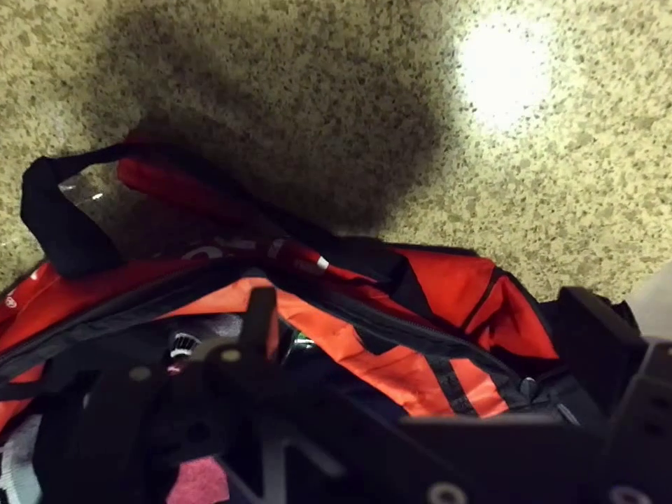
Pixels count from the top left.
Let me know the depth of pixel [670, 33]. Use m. It's roughly 0.346 m from the lens.
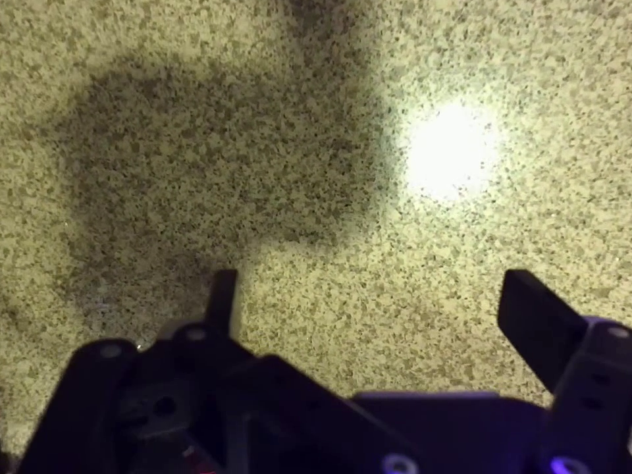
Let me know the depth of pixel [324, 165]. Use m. It's roughly 0.410 m from the lens.
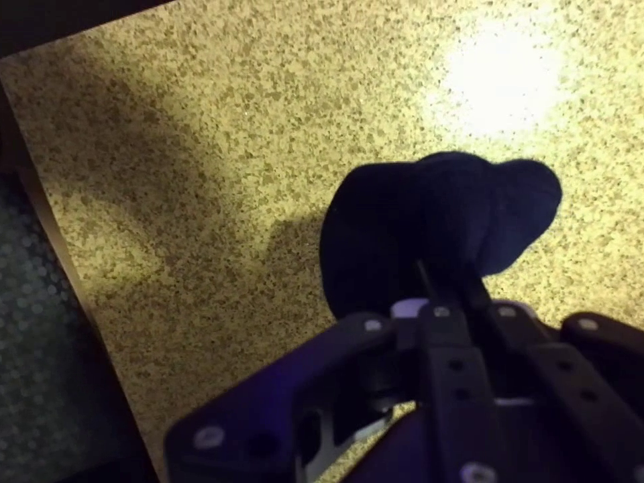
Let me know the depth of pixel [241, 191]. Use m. It's roughly 0.478 m from the lens.
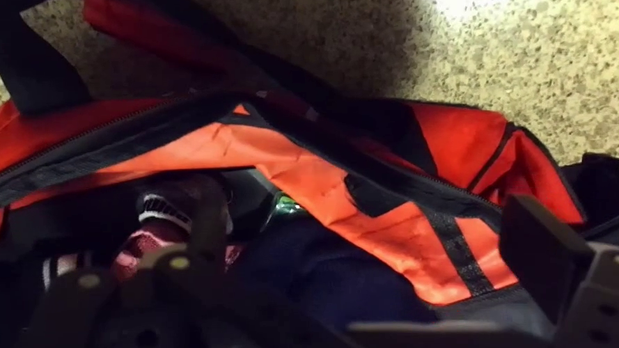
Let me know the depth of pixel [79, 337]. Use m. It's roughly 0.088 m from the lens.
